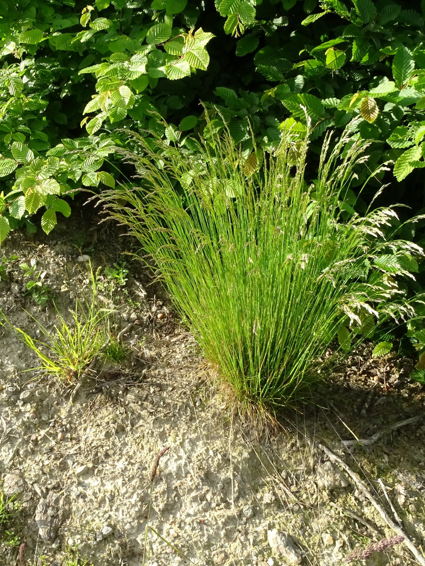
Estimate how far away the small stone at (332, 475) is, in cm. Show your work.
Edges: (316, 481), (348, 481)
Actual size ≈ 12.3 cm
Apparent size = 348 - 316 = 32 px
Focal length ≈ 570 px
Distance = focal length × actual size / apparent size = 570 × 12.3 / 32 = 219.1 cm
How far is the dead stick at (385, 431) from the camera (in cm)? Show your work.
Edges: (342, 444), (420, 418)
Actual size ≈ 34.1 cm
Apparent size = √((420 - 342)² + (444 - 418)²) = 82 px
Distance = focal length × actual size / apparent size = 570 × 34.1 / 82 = 237.0 cm
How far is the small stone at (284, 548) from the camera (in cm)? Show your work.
Edges: (270, 529), (297, 564)
Actual size ≈ 15.8 cm
Apparent size = √((297 - 270)² + (564 - 529)²) = 44 px
Distance = focal length × actual size / apparent size = 570 × 15.8 / 44 = 204.7 cm
